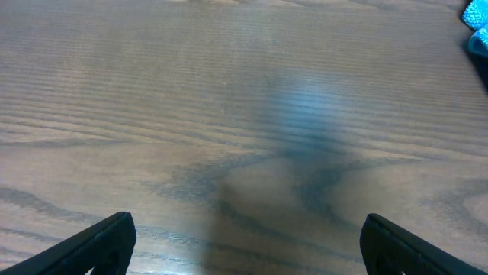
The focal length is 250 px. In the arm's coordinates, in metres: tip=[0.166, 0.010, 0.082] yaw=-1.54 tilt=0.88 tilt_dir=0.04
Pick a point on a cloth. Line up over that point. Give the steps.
Cloth: pixel (475, 15)
Going straight down, the gripper lands at: (245, 237)
Offset right in the picture: about 0.242 m
Offset up in the picture: about 0.219 m
Picture right, in the arm's axes = (cos(yaw), sin(yaw)) = (cos(-1.54), sin(-1.54)) = (0.031, -1.000)
Picture up, in the arm's axes = (-sin(yaw), cos(yaw)) = (1.000, 0.031)
Move = offset right * picture right + offset up * picture up = 0.242 * (0.031, -1.000) + 0.219 * (1.000, 0.031) = (0.227, -0.235) m
Goal = tip + move = (0.166, 0.010) + (0.227, -0.235) = (0.393, -0.225) m
Distance to move = sqrt(0.227^2 + (-0.235)^2) = 0.327 m
Lined up to begin with (within 0.02 m)? 0.327 >= 0.02, so no
